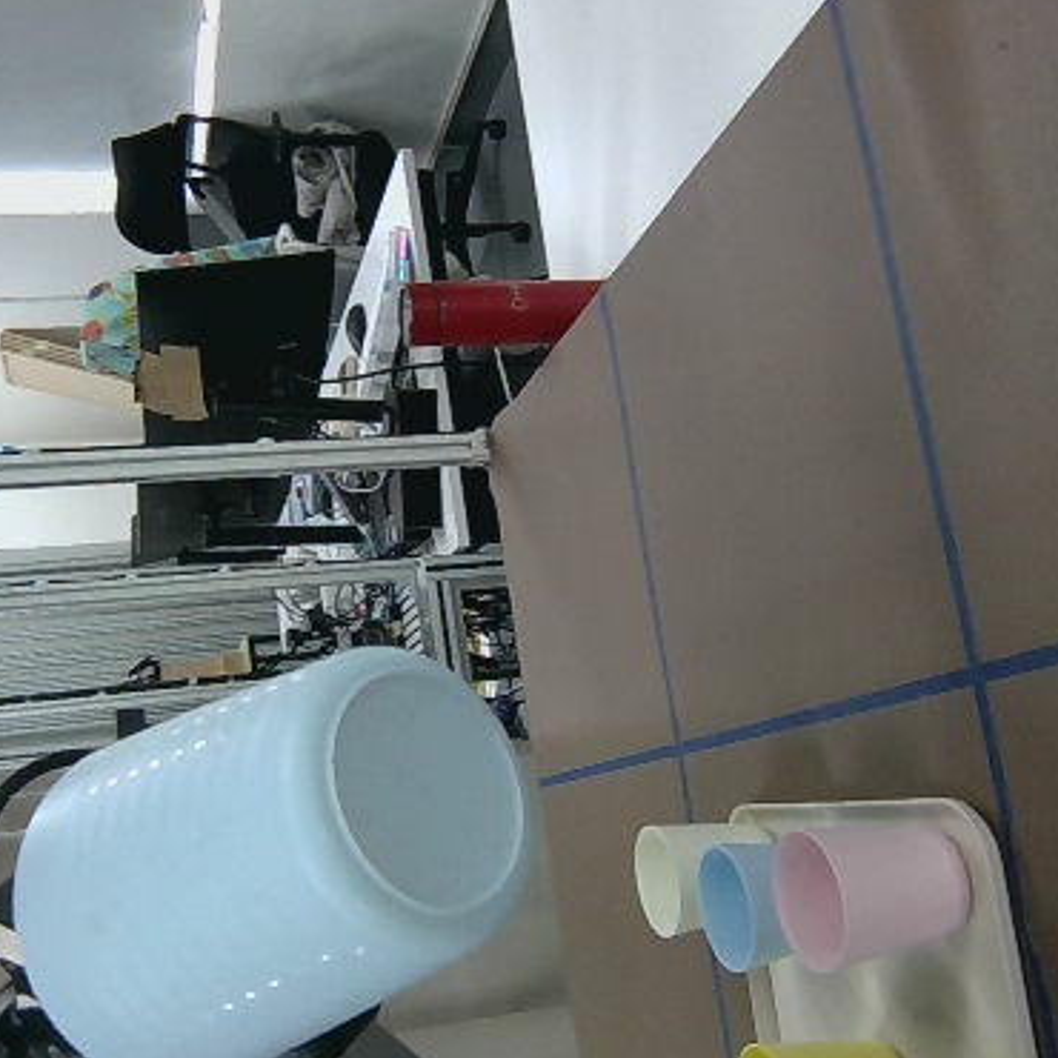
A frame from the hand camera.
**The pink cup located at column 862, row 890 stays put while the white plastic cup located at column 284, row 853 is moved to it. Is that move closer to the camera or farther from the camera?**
farther

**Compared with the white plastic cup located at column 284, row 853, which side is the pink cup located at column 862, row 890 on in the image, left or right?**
right

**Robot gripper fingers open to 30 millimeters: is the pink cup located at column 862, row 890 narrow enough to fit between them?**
nope

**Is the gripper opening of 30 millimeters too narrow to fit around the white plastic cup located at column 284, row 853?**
yep

